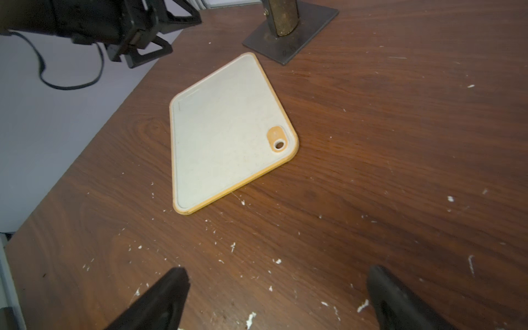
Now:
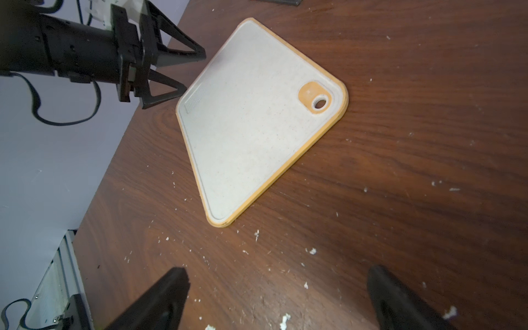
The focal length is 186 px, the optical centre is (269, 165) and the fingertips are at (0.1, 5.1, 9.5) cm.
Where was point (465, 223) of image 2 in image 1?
[377, 244]
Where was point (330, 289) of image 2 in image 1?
[289, 291]
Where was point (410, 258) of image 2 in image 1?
[344, 267]
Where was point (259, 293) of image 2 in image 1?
[231, 296]
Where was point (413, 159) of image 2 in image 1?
[352, 198]
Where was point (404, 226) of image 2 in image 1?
[343, 244]
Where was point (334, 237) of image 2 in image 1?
[295, 251]
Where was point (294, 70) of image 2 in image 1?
[270, 112]
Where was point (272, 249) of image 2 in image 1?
[245, 259]
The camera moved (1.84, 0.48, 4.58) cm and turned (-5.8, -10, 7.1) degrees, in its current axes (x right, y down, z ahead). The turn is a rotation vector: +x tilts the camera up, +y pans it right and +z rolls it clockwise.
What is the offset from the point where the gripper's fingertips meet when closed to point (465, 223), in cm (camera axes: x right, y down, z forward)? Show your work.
Same point in image 1: (377, 244)
Lens distortion: small
Without the rotation = (377, 244) rotated by (5.8, 10, -7.1) degrees = (430, 214)
Parallax in x = 430 − 465 = -35 px
Pixels from centre = 430 − 269 = 161 px
Depth = (focal length × move right − pixels from centre × move ahead) ÷ parallax = (186 × 1.84 − 161 × 4.58) ÷ (-35) = (342.24 − 737.38) ÷ (-35) = -395.14 ÷ (-35) = 11.3 cm
Right of the camera ≈ 12.0 cm
Down from the camera ≈ 3.3 cm
Offset = (right, down, depth) − fingertips = (12.0, 3.3, 11.3) − (0.1, 5.1, 9.5) = (11.9, -1.8, 1.8) cm
Between the fingers? no
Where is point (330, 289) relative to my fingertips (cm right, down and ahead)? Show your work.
Same point in image 1: (289, 291)
Lens distortion: small
Without the rotation = (289, 291) rotated by (5.8, 10, -7.1) degrees = (335, 264)
Parallax in y = 264 − 289 = -25 px
Pixels from centre = 264 − 165 = 99 px
Depth = (focal length × move down − pixels from centre × move ahead) ÷ parallax = (186 × 0.48 − 99 × 4.58) ÷ (-25) = (89.28 − 453.42) ÷ (-25) = -364.14 ÷ (-25) = 14.6 cm
Right of the camera ≈ 4.8 cm
Down from the camera ≈ 9.1 cm
Offset = (right, down, depth) − fingertips = (4.8, 9.1, 14.6) − (0.1, 5.1, 9.5) = (4.7, 4.0, 5.1) cm
Between the fingers? no
